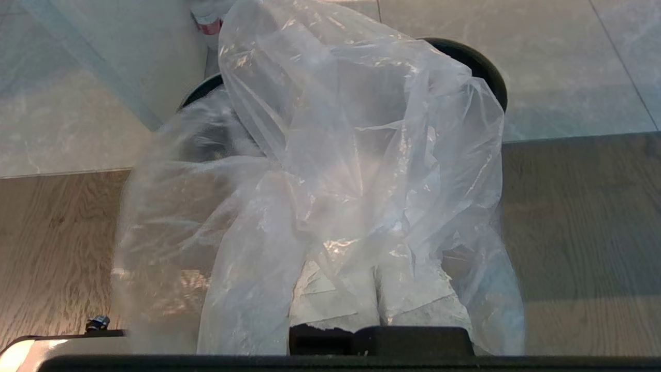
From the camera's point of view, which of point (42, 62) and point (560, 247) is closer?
point (560, 247)

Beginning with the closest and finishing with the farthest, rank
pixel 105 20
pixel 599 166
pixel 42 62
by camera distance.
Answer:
1. pixel 105 20
2. pixel 599 166
3. pixel 42 62

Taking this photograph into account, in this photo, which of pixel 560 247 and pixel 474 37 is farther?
pixel 474 37

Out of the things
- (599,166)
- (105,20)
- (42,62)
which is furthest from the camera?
(42,62)

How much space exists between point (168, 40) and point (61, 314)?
24.77 inches

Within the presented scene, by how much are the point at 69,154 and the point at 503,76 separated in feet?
3.730

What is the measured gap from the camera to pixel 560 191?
2.427 feet

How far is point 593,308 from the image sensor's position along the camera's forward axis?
63.9cm

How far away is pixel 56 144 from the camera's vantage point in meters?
0.879

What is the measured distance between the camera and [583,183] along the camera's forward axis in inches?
29.35

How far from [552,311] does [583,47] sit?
0.728m

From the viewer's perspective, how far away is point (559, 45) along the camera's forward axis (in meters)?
0.915

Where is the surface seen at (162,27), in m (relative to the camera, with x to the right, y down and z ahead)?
(-0.369, -0.348, 0.736)

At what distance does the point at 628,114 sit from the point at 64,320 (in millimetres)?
1364

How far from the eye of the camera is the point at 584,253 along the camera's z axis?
0.681 metres

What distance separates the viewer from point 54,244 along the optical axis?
2.489 ft

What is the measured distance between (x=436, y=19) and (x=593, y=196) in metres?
0.625

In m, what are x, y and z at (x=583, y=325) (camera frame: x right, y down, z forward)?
(0.483, 0.266, 0.629)

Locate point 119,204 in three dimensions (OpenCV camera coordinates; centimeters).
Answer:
(-50.0, 4.5, 79.2)

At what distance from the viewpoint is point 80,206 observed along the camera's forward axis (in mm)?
796

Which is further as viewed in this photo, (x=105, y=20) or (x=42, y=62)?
(x=42, y=62)

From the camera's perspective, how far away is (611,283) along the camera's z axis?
0.656m

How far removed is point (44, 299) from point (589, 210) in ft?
3.887
